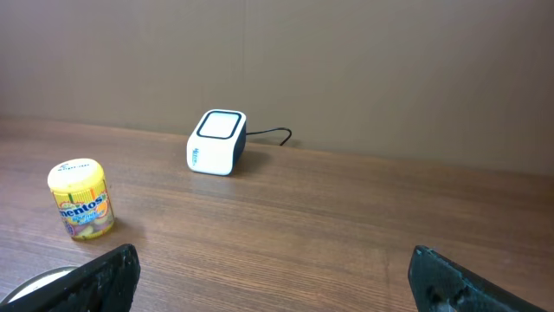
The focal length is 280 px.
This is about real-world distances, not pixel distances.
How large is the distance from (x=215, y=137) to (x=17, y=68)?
63.9 cm

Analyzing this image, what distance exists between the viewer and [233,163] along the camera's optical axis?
0.517 m

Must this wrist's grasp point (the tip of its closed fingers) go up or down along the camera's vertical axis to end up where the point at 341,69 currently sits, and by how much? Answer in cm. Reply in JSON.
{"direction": "up", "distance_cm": 20.8}

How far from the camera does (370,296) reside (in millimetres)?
296

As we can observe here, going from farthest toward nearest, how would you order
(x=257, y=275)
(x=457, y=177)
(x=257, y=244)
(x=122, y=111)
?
(x=122, y=111) > (x=457, y=177) > (x=257, y=244) > (x=257, y=275)

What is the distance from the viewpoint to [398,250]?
0.360 m

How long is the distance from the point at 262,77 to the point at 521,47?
0.476m

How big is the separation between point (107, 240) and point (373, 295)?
1.075ft

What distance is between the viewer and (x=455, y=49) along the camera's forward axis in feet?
1.682

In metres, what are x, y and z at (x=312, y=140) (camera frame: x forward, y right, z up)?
(0.647, 0.088, 0.032)

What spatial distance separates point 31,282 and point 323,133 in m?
0.533

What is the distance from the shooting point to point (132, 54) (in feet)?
2.144

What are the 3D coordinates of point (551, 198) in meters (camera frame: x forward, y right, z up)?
(0.483, 0.481, -0.076)

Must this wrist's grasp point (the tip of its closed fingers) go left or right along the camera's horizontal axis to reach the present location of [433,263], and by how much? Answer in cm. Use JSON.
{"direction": "right", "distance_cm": 4.7}

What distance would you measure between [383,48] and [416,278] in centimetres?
53.6

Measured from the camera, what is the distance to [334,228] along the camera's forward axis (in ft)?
1.293

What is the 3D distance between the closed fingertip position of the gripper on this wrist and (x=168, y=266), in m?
0.276

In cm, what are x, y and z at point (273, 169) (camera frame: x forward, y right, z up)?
(54.7, -0.3, -2.8)

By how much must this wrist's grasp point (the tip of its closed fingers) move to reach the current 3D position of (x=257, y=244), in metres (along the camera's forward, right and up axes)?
(0.266, -0.022, -0.080)

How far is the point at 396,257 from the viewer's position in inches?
13.73

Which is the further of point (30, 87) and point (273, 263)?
point (30, 87)

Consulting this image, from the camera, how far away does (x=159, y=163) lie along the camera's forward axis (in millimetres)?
554

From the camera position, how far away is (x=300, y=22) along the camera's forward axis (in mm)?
552

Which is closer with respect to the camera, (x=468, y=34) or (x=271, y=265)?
(x=271, y=265)

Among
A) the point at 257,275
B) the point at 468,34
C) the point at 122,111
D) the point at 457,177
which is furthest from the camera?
the point at 122,111

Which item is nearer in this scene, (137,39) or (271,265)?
(271,265)

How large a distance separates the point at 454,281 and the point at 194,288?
28.3 cm
